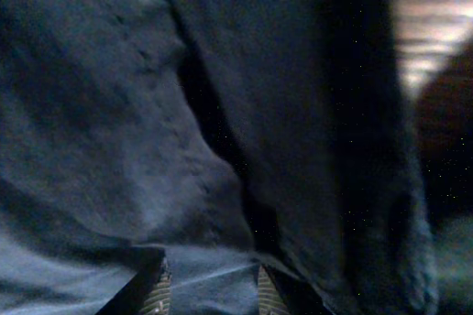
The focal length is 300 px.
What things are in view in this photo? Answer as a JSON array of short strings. ["dark blue-grey fabric", "gripper fingertips", "blurry brown surface"]
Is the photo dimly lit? Yes, the photo is dimly lit.
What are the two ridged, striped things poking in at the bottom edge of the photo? They are the tips of the gripper's fingers.
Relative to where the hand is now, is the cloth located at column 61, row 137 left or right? left
